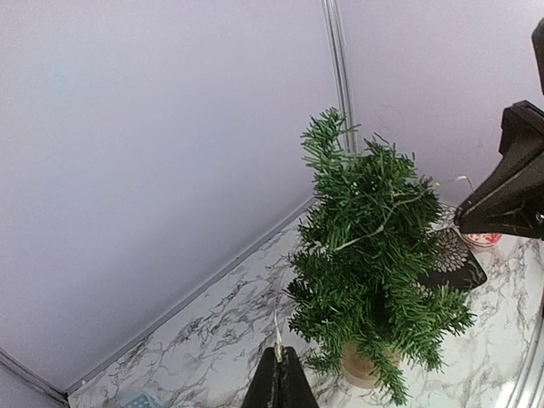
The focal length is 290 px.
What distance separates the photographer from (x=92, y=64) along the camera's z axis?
1.330 ft

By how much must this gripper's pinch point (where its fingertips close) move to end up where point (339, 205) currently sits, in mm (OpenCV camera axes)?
(52, -57, 147)

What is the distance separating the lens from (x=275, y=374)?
0.073m

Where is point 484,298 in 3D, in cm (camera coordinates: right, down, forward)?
(44.5, 19.2, 48.6)

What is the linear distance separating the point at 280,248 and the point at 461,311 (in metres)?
0.535

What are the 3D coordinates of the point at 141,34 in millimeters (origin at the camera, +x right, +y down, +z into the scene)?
(-266, -342, 447)

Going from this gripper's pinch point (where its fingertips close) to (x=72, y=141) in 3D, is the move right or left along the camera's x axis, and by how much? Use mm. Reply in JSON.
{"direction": "left", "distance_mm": 379}

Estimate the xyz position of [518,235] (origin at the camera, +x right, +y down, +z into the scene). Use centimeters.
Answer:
(15.9, 1.7, 14.3)

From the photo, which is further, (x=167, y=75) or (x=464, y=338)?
(x=167, y=75)

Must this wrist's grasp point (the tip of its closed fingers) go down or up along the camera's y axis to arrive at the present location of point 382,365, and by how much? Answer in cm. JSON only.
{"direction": "down", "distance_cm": 13.9}

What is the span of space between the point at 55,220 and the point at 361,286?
1.781ft

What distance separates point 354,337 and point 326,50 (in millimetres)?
819

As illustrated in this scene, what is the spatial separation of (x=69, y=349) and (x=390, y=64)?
3.749 feet

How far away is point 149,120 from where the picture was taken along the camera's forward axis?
1.712ft

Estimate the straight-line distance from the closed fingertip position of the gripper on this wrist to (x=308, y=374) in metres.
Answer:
0.464

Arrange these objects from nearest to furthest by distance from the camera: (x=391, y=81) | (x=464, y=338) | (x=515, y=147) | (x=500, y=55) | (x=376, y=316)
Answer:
(x=515, y=147) → (x=376, y=316) → (x=464, y=338) → (x=500, y=55) → (x=391, y=81)

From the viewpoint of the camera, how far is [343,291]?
0.923ft

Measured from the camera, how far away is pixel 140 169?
54.2 centimetres

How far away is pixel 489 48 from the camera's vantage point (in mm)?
484

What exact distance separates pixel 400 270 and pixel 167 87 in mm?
537

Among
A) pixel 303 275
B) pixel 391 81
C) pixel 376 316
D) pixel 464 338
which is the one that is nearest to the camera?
pixel 376 316

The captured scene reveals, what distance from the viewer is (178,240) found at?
2.140 feet

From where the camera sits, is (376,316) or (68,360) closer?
(376,316)

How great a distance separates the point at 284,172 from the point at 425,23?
584mm

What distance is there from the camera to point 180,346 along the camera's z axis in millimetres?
578

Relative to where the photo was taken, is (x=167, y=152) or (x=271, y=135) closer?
(x=167, y=152)

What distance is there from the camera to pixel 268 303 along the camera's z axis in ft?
2.079
